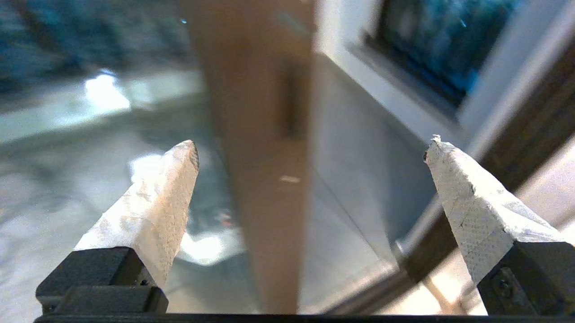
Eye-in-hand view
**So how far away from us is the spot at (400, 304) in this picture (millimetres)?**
1060 mm

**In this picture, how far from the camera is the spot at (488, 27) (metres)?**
1.138 m

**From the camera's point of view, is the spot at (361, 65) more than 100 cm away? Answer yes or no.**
yes

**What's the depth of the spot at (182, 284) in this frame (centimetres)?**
111.8 cm

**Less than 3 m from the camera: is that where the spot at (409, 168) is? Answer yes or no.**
yes

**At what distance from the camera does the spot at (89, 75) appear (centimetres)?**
145.2 cm

